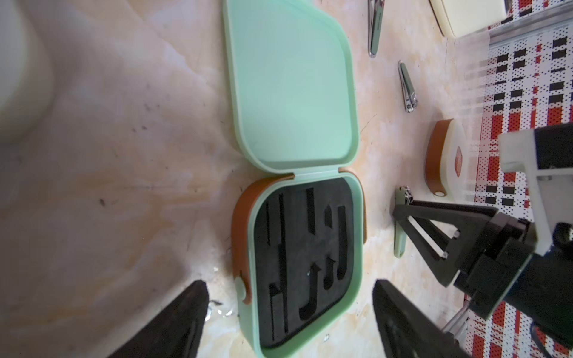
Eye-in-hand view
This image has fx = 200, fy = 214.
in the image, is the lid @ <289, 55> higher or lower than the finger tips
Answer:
higher
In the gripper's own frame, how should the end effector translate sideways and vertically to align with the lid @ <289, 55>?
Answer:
right: 0.1 cm, then up: 9.5 cm
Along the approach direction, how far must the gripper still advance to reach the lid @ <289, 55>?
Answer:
8.5 cm
